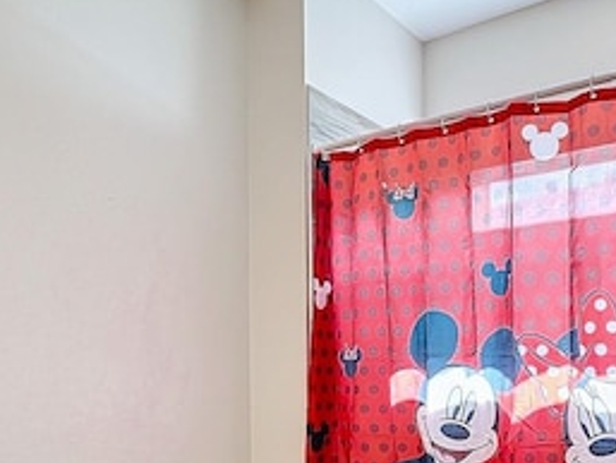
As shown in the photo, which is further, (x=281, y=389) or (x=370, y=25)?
(x=370, y=25)

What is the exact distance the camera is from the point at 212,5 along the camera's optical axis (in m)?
2.40

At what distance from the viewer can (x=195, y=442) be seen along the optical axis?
6.58ft

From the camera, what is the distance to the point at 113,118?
2.00 m

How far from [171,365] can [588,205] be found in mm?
1307

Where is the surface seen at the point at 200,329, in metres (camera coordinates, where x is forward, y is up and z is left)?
(2.10, -0.34, 0.35)

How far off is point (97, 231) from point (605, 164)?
1.39m

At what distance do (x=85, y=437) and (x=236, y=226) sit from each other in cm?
90

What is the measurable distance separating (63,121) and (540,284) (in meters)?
1.37

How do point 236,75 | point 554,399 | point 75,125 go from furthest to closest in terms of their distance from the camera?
1. point 236,75
2. point 75,125
3. point 554,399

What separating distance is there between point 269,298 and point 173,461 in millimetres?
651

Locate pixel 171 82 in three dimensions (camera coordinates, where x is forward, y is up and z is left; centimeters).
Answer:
(220, 44, 42)

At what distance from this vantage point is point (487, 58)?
2734mm

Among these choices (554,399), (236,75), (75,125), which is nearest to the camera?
(554,399)

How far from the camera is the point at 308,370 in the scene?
2.09 metres

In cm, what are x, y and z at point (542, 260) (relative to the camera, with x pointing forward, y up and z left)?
(170, -9, -64)

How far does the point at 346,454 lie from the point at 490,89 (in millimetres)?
1597

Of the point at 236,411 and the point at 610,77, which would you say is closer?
the point at 610,77

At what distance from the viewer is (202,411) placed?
2053 mm

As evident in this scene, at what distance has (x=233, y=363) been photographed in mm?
2197

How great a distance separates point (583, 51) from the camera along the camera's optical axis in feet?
8.08

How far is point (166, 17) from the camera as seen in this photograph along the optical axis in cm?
224

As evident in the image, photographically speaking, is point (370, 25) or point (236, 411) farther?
point (370, 25)
